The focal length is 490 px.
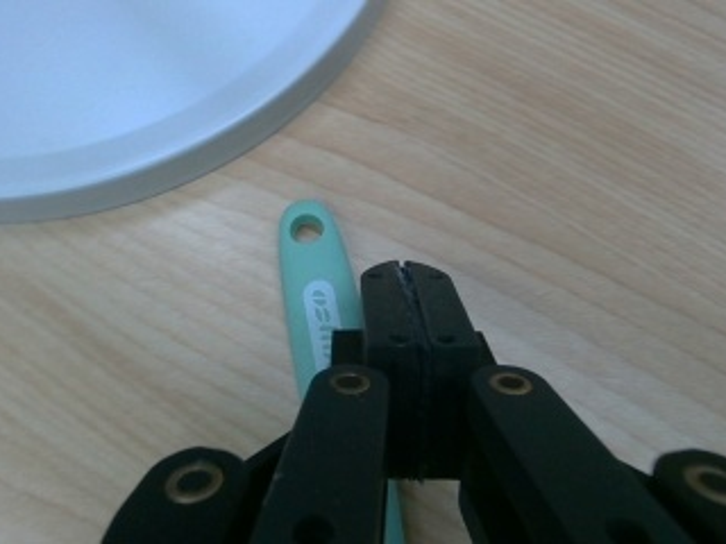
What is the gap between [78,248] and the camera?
0.405 ft

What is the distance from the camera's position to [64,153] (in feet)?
0.399

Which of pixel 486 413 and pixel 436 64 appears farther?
pixel 436 64

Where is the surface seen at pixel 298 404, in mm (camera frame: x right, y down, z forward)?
(-15, 30, 111)

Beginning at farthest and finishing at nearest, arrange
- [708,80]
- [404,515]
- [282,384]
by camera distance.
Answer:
[708,80] > [282,384] > [404,515]

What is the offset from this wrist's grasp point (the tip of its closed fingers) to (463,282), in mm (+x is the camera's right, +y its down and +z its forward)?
(16, -6, 6)

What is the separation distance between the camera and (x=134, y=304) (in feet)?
0.389

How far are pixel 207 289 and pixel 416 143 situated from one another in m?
0.065

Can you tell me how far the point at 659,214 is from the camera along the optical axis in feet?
0.403

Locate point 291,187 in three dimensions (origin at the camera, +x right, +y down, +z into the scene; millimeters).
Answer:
(-19, -22, 127)

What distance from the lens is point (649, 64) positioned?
0.450 ft

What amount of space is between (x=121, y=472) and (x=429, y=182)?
0.325 feet

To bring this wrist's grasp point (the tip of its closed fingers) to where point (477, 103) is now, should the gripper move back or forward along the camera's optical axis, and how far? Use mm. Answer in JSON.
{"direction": "forward", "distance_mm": 22}

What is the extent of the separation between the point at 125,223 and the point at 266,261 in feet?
0.127

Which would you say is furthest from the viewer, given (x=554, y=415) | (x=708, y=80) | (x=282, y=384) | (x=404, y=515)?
(x=708, y=80)

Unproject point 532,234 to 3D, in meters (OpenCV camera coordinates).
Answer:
(0.042, -0.009, 0.122)

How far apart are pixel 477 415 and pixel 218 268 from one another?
0.249ft

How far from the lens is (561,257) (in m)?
0.120

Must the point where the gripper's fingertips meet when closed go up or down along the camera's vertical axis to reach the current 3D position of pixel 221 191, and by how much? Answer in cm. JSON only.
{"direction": "up", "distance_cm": 2.9}

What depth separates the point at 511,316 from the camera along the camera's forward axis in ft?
0.379

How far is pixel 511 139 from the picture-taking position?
0.130m

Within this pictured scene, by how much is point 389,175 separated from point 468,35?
51 millimetres

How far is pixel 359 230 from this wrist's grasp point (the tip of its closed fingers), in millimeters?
24

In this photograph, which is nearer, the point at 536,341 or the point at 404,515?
the point at 404,515

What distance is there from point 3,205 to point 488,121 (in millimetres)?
125

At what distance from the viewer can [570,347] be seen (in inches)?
4.45

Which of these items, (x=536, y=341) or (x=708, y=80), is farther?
(x=708, y=80)
